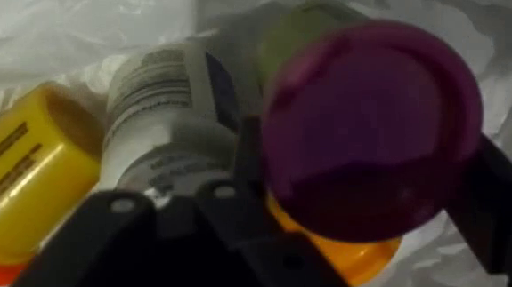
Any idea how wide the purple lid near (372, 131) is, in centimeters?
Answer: Approximately 5.0 centimeters
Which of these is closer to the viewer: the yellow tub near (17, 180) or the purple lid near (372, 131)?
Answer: The purple lid
